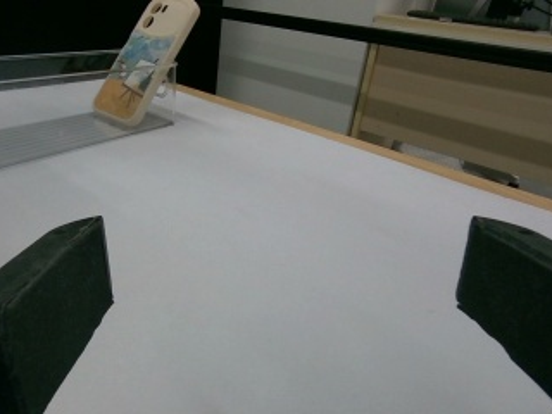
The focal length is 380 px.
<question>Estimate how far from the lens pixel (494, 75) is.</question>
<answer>123.5 cm</answer>
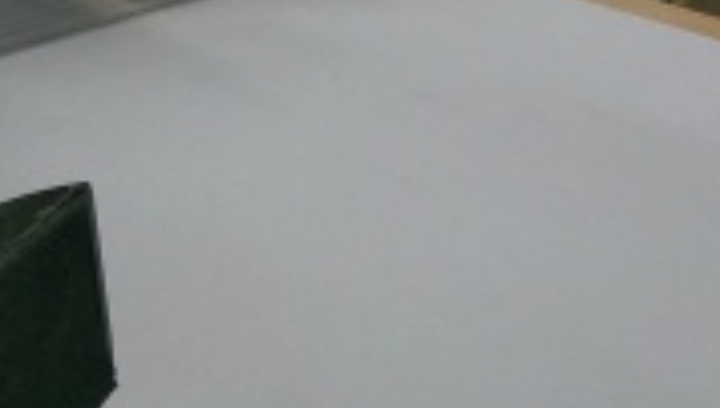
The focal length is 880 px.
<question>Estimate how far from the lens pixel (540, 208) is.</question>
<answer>29.2 cm</answer>
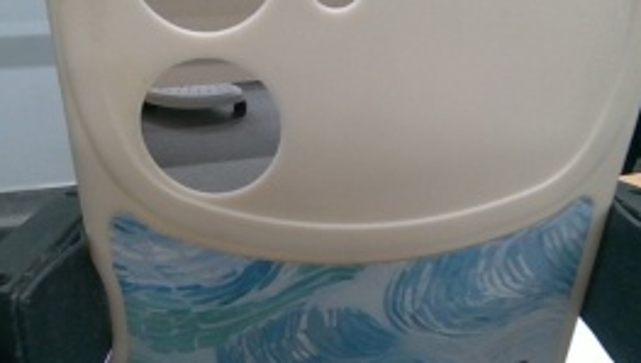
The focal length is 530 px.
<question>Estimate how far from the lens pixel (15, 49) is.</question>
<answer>114.7 cm</answer>
